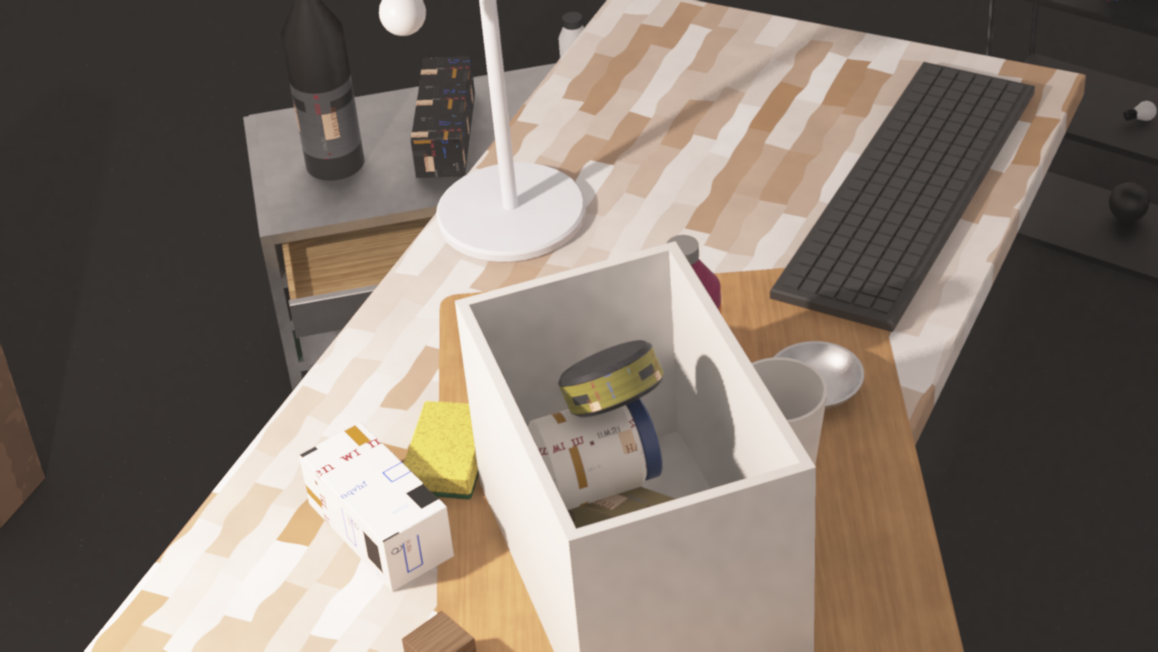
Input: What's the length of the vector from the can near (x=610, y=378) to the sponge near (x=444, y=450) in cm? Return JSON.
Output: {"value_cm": 26}
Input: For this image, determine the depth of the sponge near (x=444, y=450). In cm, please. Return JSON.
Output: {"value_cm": 192}
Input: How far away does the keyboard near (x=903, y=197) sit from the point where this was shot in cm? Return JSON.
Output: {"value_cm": 218}
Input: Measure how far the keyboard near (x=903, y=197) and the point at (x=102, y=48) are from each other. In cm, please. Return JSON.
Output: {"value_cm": 243}
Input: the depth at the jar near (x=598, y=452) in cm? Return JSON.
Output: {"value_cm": 175}
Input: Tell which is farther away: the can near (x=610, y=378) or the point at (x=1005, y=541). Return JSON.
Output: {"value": "point at (x=1005, y=541)"}
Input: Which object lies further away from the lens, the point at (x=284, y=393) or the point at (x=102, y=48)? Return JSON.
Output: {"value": "point at (x=102, y=48)"}
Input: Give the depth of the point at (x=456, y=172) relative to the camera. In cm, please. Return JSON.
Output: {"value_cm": 307}
